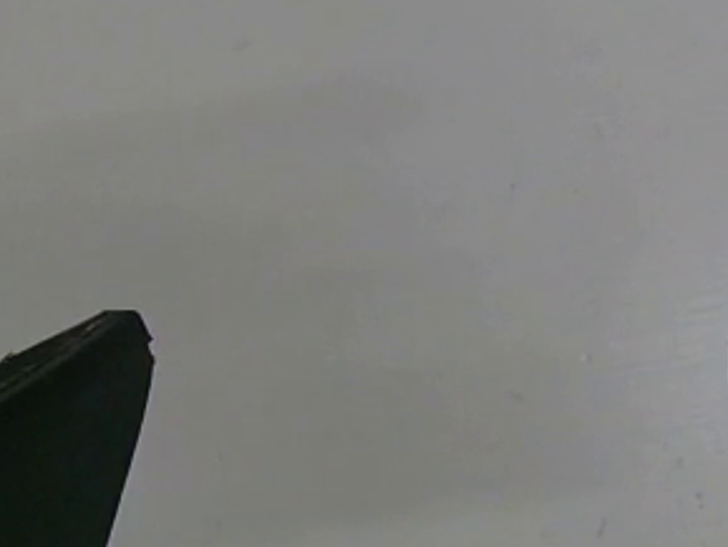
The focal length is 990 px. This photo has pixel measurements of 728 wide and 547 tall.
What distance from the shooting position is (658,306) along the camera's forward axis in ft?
0.977

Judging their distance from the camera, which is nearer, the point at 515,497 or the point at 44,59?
the point at 515,497

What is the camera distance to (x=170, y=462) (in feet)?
1.052

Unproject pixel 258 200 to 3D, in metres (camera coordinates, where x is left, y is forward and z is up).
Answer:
(0.036, 0.343, 0.025)

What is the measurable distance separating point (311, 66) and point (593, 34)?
0.101 m

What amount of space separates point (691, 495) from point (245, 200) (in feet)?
0.572

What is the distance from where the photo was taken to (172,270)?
1.123 ft

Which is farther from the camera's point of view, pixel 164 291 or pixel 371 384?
pixel 164 291

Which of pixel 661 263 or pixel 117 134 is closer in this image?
pixel 661 263

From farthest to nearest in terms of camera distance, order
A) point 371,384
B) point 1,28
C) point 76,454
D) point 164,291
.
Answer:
point 1,28 → point 164,291 → point 371,384 → point 76,454

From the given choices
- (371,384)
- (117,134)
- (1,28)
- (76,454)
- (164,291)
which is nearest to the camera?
(76,454)

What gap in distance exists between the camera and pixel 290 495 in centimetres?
30.8

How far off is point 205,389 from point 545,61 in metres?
0.158

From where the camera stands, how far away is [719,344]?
0.949 ft

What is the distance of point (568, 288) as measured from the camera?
306mm

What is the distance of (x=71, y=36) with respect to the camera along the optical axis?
1.267 feet

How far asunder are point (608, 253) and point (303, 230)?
0.334 feet

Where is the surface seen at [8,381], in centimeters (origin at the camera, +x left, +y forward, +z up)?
(4.0, 11.8, -1.2)

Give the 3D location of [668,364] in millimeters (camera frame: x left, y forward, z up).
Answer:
(-92, 291, -27)

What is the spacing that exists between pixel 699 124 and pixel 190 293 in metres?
0.178

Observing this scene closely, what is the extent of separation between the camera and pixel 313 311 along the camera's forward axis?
0.325 metres

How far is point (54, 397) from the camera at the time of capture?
0.125 metres

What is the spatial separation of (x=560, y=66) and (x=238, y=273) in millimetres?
130
